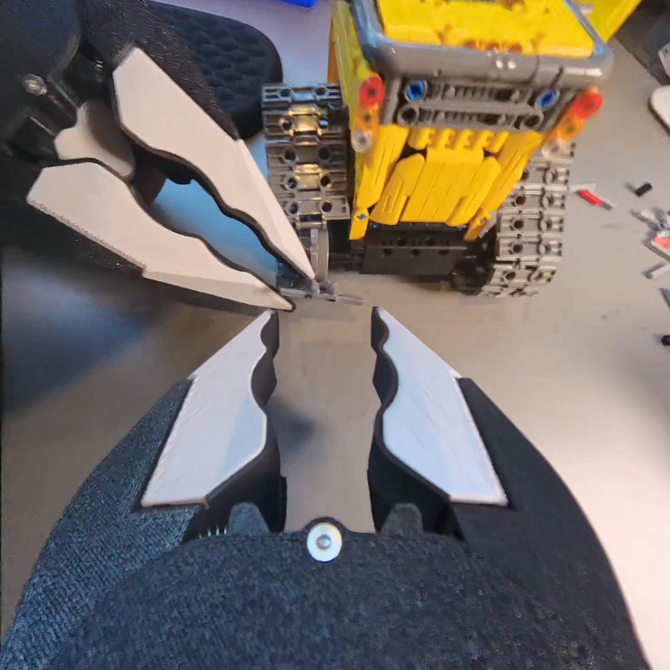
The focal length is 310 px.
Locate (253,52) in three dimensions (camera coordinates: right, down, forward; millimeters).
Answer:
(-65, -221, 247)

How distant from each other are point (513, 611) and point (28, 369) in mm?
225

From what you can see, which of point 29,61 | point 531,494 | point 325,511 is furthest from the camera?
point 325,511

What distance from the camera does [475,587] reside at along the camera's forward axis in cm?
4.6

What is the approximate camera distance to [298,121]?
0.151m

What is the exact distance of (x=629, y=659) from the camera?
1.69 inches

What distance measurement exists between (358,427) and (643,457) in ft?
0.548

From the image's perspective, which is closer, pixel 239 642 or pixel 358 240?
pixel 239 642

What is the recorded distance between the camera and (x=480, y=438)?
0.245 feet

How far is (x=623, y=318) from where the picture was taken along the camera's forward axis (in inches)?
8.54

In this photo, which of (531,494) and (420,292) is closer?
(531,494)

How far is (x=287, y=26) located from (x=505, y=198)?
28.7 centimetres

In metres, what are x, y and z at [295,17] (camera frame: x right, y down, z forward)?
(-0.038, -0.301, 0.301)

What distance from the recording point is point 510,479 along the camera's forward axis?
0.065 m

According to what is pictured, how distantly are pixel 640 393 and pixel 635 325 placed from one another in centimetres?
4.9

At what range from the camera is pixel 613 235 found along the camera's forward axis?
0.799 feet

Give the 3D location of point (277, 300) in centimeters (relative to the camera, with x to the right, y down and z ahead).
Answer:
(-2.8, -1.6, 14.6)

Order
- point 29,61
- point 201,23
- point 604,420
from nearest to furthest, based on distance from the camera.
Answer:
point 29,61 < point 604,420 < point 201,23

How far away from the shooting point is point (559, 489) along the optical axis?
64mm

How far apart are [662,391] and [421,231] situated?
0.185m

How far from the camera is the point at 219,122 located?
0.394 feet

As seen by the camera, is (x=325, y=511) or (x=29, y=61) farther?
(x=325, y=511)

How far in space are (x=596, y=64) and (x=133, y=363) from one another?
0.757 feet
